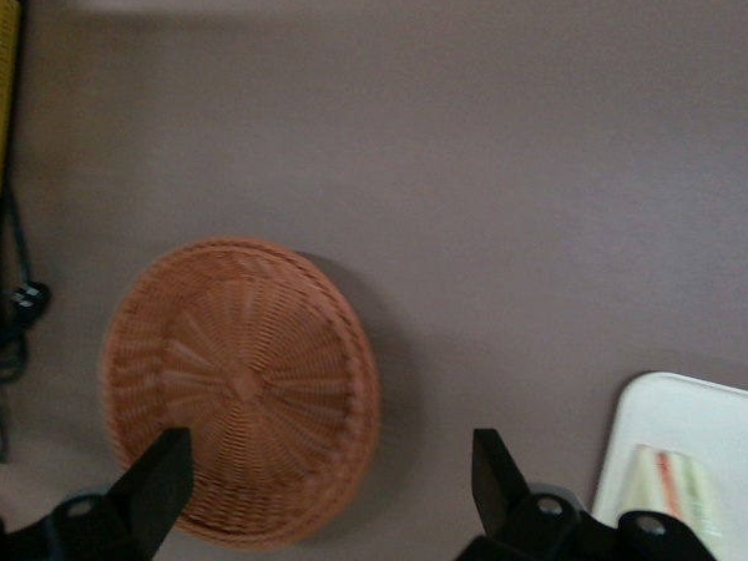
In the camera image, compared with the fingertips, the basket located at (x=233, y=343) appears higher.
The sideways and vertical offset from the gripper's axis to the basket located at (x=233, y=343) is 13.3 cm left and 7.9 cm down.
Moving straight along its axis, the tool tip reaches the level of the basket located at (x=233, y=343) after 32.2 cm.
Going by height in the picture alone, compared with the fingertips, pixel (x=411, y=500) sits lower.
